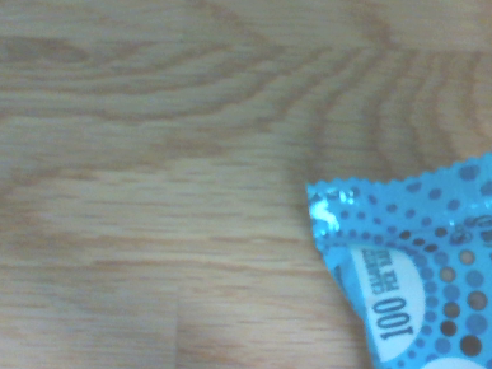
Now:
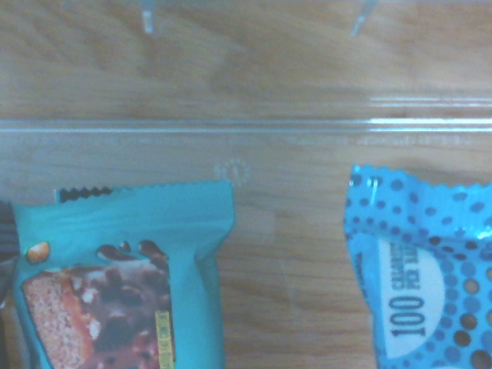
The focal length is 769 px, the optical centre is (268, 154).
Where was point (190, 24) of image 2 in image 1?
out of view
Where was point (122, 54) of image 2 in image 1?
out of view
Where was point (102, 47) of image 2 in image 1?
out of view
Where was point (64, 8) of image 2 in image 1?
out of view
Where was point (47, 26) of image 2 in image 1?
out of view
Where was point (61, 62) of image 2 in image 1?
out of view
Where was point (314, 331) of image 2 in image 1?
out of view
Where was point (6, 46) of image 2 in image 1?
out of view
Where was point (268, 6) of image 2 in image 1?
out of view
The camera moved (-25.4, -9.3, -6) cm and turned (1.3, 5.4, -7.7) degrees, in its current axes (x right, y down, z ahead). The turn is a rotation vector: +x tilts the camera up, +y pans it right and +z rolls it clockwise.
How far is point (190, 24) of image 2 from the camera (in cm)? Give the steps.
Same point in image 1: out of view, so can't triangulate
Estimated depth ≈ 23.2 cm
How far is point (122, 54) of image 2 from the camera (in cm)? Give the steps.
Same point in image 1: out of view, so can't triangulate
Estimated depth ≈ 22.9 cm
